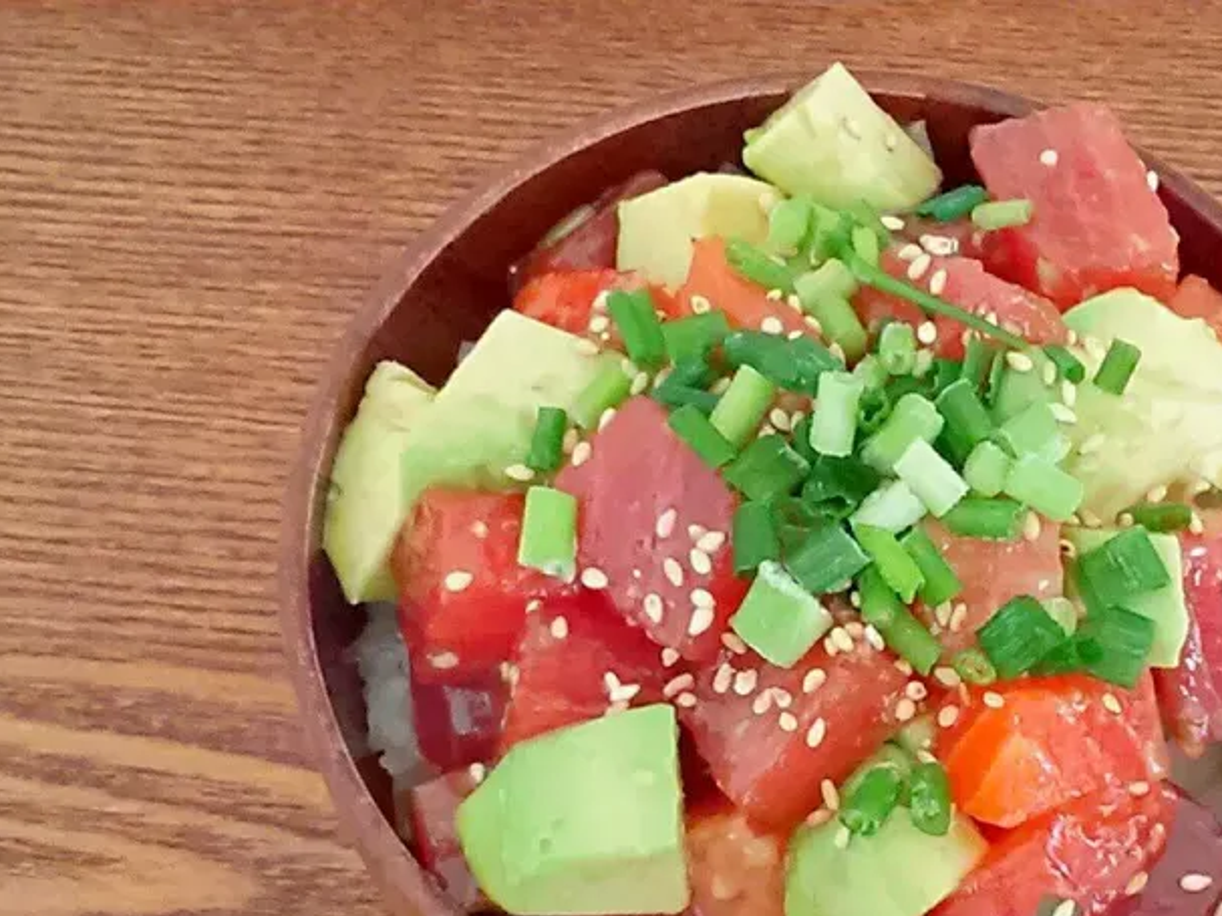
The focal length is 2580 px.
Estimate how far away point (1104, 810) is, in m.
0.29
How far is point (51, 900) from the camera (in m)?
0.35
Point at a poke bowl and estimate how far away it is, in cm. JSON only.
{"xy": [844, 606], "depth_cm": 30.0}
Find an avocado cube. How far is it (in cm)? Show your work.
Position in the image: (584, 820)
Opposite edges: (472, 872), (677, 778)
Apparent size = sqrt((677 - 472)**2 + (872 - 778)**2) = 226 px
True size ~ 2.6 cm
Depth = focal length * true size / apparent size = 2580 * 2.6 / 226 = 29.7 cm
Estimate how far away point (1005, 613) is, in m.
0.29
